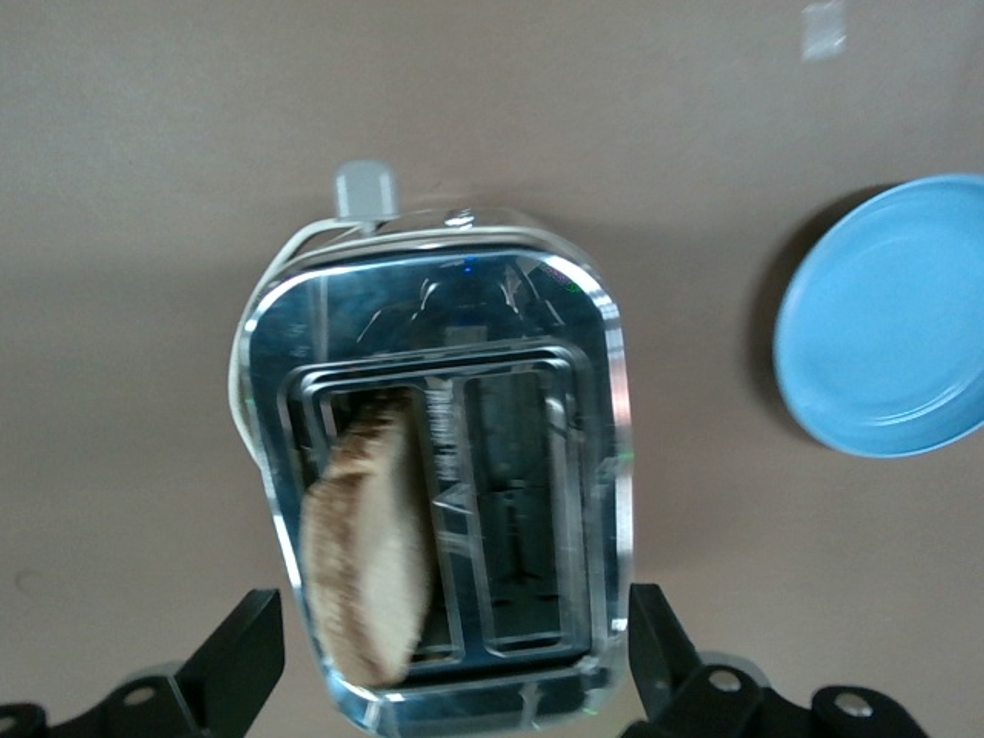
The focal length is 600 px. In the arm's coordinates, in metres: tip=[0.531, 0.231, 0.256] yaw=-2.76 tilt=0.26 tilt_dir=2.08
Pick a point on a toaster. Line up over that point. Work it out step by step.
Toaster: pixel (466, 308)
Going straight down, the gripper lands at: (464, 457)
Error right in the image ≈ 0.003 m
Error up in the image ≈ 0.062 m
Image right, in the arm's axes = (cos(yaw), sin(yaw)) = (cos(-2.76), sin(-2.76)) = (-0.928, -0.372)
Image up, in the arm's axes = (-sin(yaw), cos(yaw)) = (0.372, -0.928)
Move = error right · image right + error up · image up = 0.003 · (-0.928, -0.372) + 0.062 · (0.372, -0.928) = (0.020, -0.059) m
Target = tip + move = (0.531, 0.231) + (0.020, -0.059) = (0.551, 0.172) m
Length of the move = √(0.020² + (-0.059)²) = 0.062 m
Already lined up (within 0.02 m)? 0.062 ≥ 0.02, so no
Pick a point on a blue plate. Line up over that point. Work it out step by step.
Blue plate: pixel (880, 329)
Going straight down, the gripper lands at: (464, 457)
Error right in the image ≈ 0.292 m
Error up in the image ≈ -0.003 m
Image right, in the arm's axes = (cos(yaw), sin(yaw)) = (cos(-2.76), sin(-2.76)) = (-0.928, -0.372)
Image up, in the arm's axes = (-sin(yaw), cos(yaw)) = (0.372, -0.928)
Move = error right · image right + error up · image up = 0.292 · (-0.928, -0.372) + (-0.003) · (0.372, -0.928) = (-0.272, -0.106) m
Target = tip + move = (0.531, 0.231) + (-0.272, -0.106) = (0.259, 0.125) m
Length of the move = √((-0.272)² + (-0.106)²) = 0.292 m
Already lined up (within 0.02 m)? 0.292 ≥ 0.02, so no
